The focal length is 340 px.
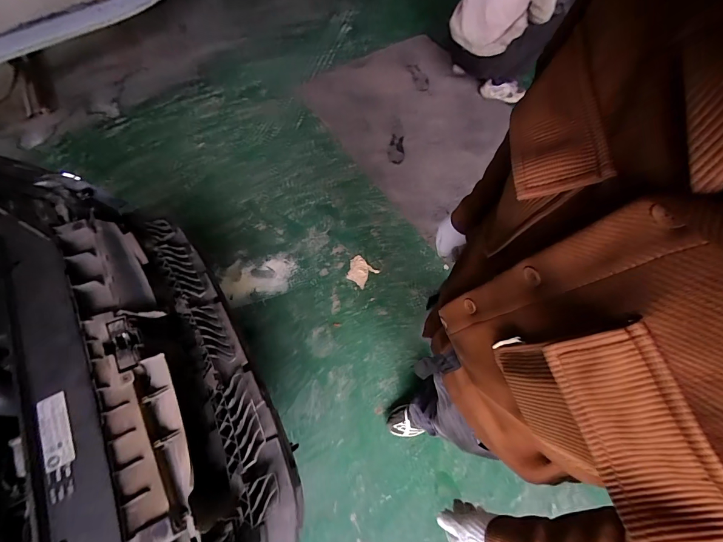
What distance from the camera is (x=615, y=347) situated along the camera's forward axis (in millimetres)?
192

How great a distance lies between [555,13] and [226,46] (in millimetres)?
1936

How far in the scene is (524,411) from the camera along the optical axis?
0.292 meters

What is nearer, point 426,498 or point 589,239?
point 589,239

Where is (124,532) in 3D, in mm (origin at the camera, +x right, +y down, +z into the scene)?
(-399, 439, 577)

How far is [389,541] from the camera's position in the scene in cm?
118.6

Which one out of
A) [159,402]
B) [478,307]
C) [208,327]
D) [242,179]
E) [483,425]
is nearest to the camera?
[478,307]

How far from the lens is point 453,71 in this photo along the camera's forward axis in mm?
2081

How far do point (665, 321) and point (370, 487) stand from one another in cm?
130.9

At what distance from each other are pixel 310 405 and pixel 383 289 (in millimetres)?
571

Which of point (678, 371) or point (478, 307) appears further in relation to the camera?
point (478, 307)

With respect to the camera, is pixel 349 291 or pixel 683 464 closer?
pixel 683 464

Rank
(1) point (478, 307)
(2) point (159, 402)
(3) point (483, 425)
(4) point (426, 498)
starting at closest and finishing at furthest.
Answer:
(1) point (478, 307) → (3) point (483, 425) → (2) point (159, 402) → (4) point (426, 498)

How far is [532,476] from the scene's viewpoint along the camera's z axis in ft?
1.486

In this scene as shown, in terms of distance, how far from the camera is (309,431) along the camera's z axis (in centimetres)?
131.4

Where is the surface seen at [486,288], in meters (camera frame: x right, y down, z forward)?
(0.117, 0.017, 0.324)

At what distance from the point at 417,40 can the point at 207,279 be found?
2.139 meters

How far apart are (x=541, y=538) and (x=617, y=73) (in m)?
0.510

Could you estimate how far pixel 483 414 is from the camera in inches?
20.01

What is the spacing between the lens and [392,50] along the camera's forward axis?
2199 millimetres

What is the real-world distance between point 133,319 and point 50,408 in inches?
8.23

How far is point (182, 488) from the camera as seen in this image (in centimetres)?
64.3

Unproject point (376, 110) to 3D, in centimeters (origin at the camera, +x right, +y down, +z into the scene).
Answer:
(8.6, -92.4, 198.0)
